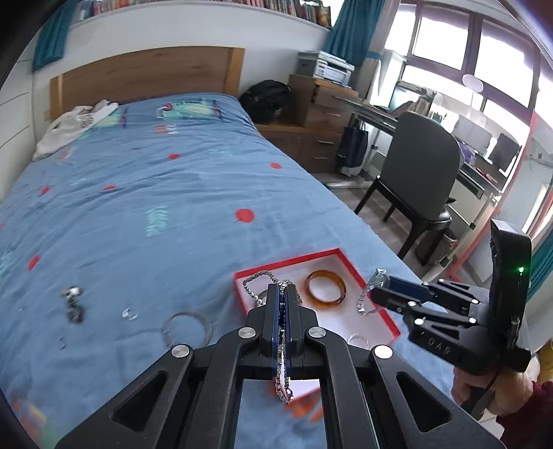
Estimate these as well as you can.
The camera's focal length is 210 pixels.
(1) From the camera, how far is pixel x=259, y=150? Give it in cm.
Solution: ~79.1 cm.
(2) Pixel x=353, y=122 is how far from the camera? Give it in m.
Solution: ~1.604 m.
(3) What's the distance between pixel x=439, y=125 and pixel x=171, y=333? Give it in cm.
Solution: ~108.8 cm.
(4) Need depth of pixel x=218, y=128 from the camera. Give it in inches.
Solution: ~36.3 in.
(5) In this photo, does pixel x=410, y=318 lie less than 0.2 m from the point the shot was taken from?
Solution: Yes.
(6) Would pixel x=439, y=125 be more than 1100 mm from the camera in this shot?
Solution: No.
